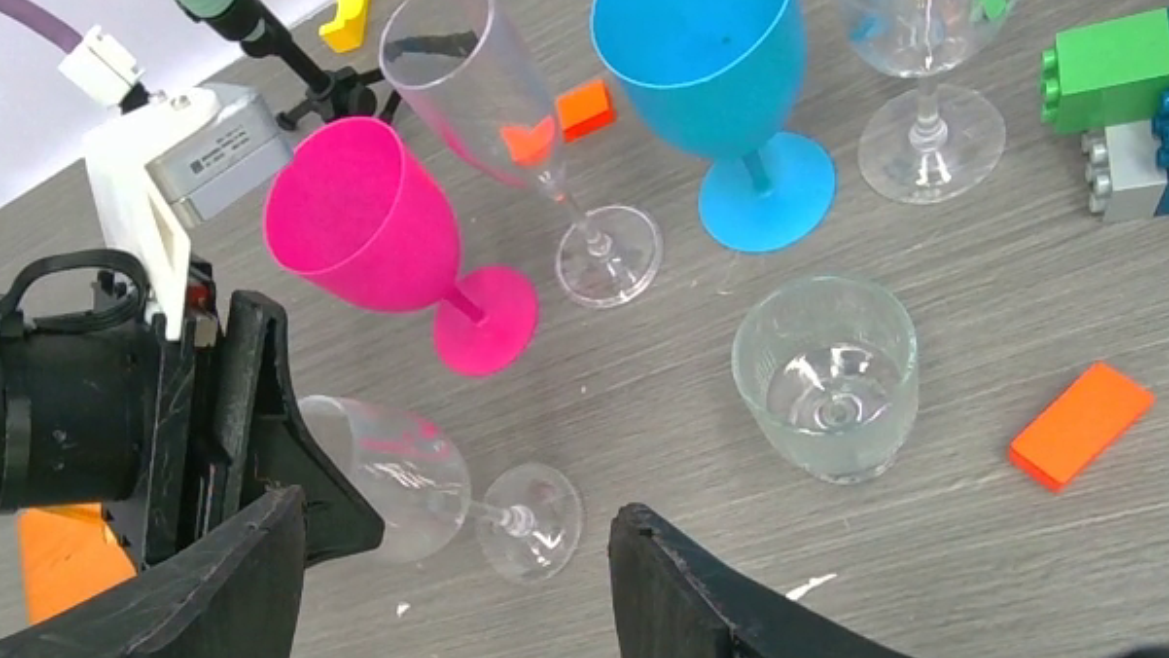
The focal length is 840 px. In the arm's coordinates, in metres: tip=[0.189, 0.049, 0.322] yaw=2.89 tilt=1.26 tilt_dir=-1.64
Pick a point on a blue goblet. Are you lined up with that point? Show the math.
Blue goblet: pixel (697, 14)
Going straight down, the gripper lands at: (779, 644)
Error right in the picture ≈ 0.017 m, after correcting for the viewing angle (in raw pixels, the point is left of the landing spot)
Error up in the picture ≈ 0.273 m
Picture right, in the arm's axes = (cos(yaw), sin(yaw)) = (cos(2.89), sin(2.89)) = (-0.969, 0.249)
Picture up, in the arm's axes = (-sin(yaw), cos(yaw)) = (-0.249, -0.969)
Move = error right × picture right + error up × picture up = 0.017 × (-0.969, 0.249) + 0.273 × (-0.249, -0.969) = (-0.084, -0.260) m
Target = tip + move = (0.189, 0.049) + (-0.084, -0.260) = (0.105, -0.211) m
Distance to move = √((-0.084)² + (-0.260)²) = 0.273 m
Lined up (within 0.02 m)? 0.273 ≥ 0.02, so no
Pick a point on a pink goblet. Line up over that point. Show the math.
Pink goblet: pixel (358, 213)
Going straight down, the gripper lands at: (779, 644)
Error right in the picture ≈ -0.167 m
Error up in the picture ≈ 0.219 m
Picture right, in the arm's axes = (cos(yaw), sin(yaw)) = (cos(2.89), sin(2.89)) = (-0.969, 0.249)
Picture up, in the arm's axes = (-sin(yaw), cos(yaw)) = (-0.249, -0.969)
Move = error right × picture right + error up × picture up = -0.167 × (-0.969, 0.249) + 0.219 × (-0.249, -0.969) = (0.107, -0.254) m
Target = tip + move = (0.189, 0.049) + (0.107, -0.254) = (0.296, -0.205) m
Distance to move = √(0.107² + (-0.254)²) = 0.276 m
Lined up already (within 0.02 m)? 0.276 ≥ 0.02, so no
